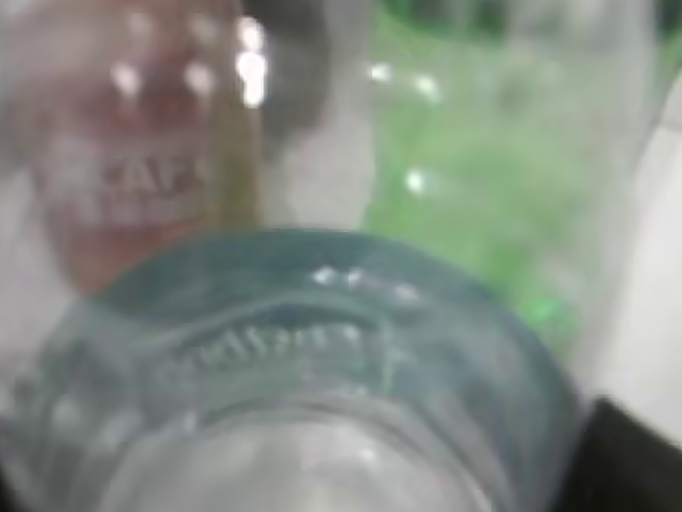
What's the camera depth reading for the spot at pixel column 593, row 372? 0.19 m
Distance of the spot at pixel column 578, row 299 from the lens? 0.21 m
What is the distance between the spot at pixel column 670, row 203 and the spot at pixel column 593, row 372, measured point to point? 0.10 m
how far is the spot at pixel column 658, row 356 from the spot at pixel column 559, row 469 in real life 0.10 m
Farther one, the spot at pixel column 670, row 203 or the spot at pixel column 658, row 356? the spot at pixel column 670, row 203
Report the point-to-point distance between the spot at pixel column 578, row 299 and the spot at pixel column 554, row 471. 0.12 m
